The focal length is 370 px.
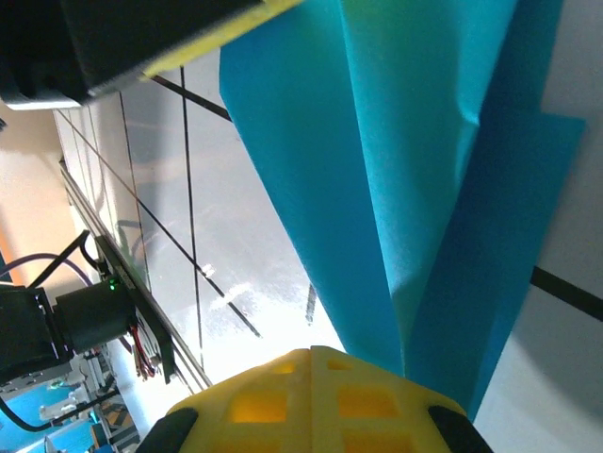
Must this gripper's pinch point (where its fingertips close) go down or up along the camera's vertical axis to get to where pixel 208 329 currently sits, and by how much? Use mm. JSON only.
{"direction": "down", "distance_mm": 30}

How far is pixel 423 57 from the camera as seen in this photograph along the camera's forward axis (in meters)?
0.070

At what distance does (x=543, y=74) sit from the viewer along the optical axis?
0.063 m

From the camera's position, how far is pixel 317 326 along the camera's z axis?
0.460ft

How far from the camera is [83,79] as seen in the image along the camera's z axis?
2.74 inches

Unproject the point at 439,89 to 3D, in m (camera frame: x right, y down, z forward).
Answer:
(0.026, -0.027, 0.070)

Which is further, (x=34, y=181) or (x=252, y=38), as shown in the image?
(x=34, y=181)

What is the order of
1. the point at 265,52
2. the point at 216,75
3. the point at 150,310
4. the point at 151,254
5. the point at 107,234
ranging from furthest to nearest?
1. the point at 107,234
2. the point at 150,310
3. the point at 151,254
4. the point at 216,75
5. the point at 265,52

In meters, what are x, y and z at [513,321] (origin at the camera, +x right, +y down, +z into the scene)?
(0.045, 0.019, 0.079)

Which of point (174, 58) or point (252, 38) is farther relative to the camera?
point (252, 38)

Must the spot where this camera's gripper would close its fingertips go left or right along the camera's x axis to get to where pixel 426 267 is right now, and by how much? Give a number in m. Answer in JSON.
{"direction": "right", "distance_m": 0.027}

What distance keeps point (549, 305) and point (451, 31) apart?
5.5 cm

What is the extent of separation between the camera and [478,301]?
0.082 m

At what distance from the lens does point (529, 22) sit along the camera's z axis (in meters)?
0.063

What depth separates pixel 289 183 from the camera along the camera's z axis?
11.1 cm

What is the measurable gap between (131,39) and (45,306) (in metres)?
0.376

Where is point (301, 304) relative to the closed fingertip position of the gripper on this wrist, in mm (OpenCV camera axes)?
(-2, -6, 52)

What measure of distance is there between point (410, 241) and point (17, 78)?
85 mm

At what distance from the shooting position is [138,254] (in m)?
0.335

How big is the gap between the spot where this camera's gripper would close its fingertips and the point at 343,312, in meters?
0.024

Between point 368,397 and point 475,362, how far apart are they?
3.2 cm

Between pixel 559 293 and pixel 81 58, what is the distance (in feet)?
0.316

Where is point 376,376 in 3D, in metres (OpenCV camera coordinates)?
(0.015, 0.029, 0.073)

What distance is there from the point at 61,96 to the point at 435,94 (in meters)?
0.072

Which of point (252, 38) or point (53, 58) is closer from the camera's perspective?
point (53, 58)

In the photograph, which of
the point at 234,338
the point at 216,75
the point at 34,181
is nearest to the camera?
the point at 216,75

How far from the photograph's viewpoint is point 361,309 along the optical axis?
0.108 meters
